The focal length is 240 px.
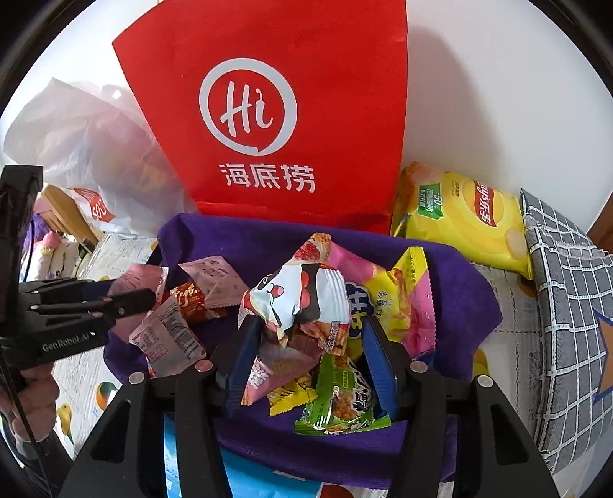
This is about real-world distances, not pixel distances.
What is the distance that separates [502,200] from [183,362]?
1.266 ft

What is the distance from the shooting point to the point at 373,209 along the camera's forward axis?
19.0 cm

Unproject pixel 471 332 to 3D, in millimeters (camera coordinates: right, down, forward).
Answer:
(134, 60, 157)

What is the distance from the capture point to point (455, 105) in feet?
0.610

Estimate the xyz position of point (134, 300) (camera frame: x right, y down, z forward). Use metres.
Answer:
(-0.133, 0.030, 0.140)

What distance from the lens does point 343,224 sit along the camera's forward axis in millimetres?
215

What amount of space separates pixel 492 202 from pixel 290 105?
236 millimetres

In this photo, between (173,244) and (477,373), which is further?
(173,244)

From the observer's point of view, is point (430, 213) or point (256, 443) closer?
point (256, 443)

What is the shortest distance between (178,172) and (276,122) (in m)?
0.139

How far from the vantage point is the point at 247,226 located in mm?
243

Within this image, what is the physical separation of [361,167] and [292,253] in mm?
120

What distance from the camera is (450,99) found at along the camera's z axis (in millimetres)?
183

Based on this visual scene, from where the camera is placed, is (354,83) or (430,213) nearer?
(354,83)

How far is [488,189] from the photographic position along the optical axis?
0.210m

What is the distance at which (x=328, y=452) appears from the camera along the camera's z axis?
139mm

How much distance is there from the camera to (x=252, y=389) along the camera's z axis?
116 millimetres

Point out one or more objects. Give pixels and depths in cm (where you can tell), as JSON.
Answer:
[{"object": "green bar", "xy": [344, 405], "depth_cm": 12.0}, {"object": "pink-yellow bag", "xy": [398, 302], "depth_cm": 14.4}, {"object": "grey checked cloth", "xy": [567, 306]}, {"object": "red Haidilao bag", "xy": [268, 114], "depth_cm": 14.2}, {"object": "panda-print snack packet", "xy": [299, 295], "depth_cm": 10.7}]
